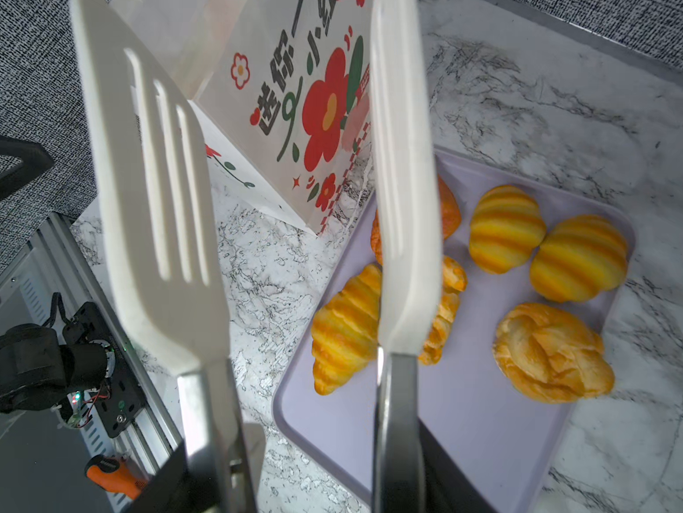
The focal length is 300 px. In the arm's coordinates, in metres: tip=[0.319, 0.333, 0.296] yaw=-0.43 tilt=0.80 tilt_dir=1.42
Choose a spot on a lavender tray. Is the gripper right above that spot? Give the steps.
Lavender tray: pixel (498, 431)
Going straight down, the gripper lands at: (370, 363)
Error right in the picture ≈ 0.122 m
Error up in the picture ≈ -0.063 m
Picture right, in the arm's axes = (cos(yaw), sin(yaw)) = (cos(-0.43), sin(-0.43)) = (0.909, -0.417)
Picture up, in the arm's axes = (-sin(yaw), cos(yaw)) = (0.417, 0.909)
Move = error right × picture right + error up × picture up = 0.122 × (0.909, -0.417) + (-0.063) × (0.417, 0.909) = (0.085, -0.108) m
Target = tip + move = (0.319, 0.333) + (0.085, -0.108) = (0.404, 0.225) m
Distance to move = √(0.085² + (-0.108)²) = 0.137 m
Lined up (within 0.02 m)? 0.137 ≥ 0.02, so no
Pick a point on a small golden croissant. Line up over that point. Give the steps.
Small golden croissant: pixel (548, 350)
Going straight down, the gripper lands at: (370, 363)
Error right in the picture ≈ 0.163 m
Error up in the picture ≈ 0.012 m
Picture right, in the arm's axes = (cos(yaw), sin(yaw)) = (cos(-0.43), sin(-0.43)) = (0.909, -0.417)
Picture up, in the arm's axes = (-sin(yaw), cos(yaw)) = (0.417, 0.909)
Move = error right × picture right + error up × picture up = 0.163 × (0.909, -0.417) + 0.012 × (0.417, 0.909) = (0.153, -0.057) m
Target = tip + move = (0.319, 0.333) + (0.153, -0.057) = (0.472, 0.276) m
Distance to move = √(0.153² + (-0.057)²) = 0.163 m
Lined up before moving (within 0.02 m)? 0.163 ≥ 0.02, so no
